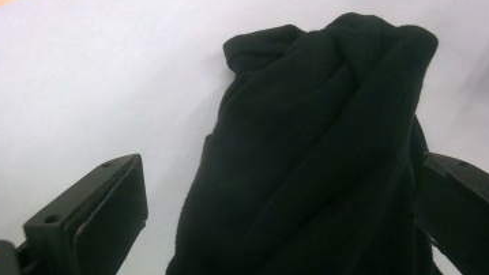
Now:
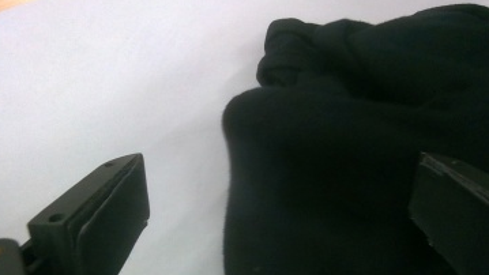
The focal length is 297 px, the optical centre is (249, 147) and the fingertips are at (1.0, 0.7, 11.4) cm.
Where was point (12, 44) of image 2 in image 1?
[15, 38]
